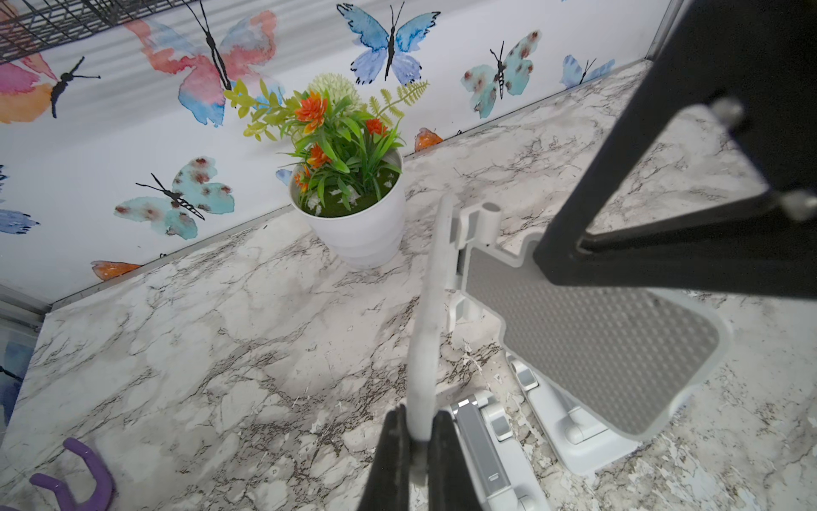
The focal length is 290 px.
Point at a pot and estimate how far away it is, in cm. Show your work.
Location: (357, 229)
Opposite edges: (309, 225), (404, 219)
Span in the image = sqrt((404 - 309)**2 + (225 - 219)**2) = 95 px
Actual span ~ 10.5 cm
Distance = focal length * actual span / span in the image = 290 * 10.5 / 95 = 32.1 cm
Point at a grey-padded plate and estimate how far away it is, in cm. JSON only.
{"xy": [596, 348], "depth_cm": 8.5}
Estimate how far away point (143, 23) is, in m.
0.292
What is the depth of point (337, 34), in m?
0.366
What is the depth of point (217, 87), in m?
0.353
